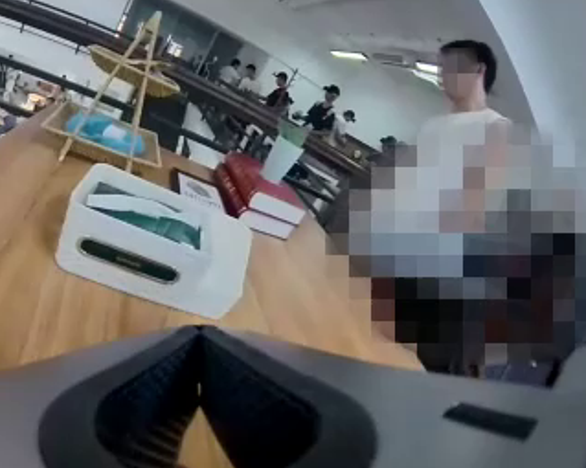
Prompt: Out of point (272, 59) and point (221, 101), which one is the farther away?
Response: point (272, 59)

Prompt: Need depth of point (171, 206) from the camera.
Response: 1.2 ft

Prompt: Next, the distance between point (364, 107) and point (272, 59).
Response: 7.2 ft

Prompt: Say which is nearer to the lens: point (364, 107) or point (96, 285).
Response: point (96, 285)

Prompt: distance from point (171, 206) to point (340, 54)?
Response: 21.6 ft

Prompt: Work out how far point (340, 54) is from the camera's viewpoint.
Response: 18.1 ft

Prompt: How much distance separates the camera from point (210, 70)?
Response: 16.7 ft

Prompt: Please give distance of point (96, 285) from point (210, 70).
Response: 20.1 ft

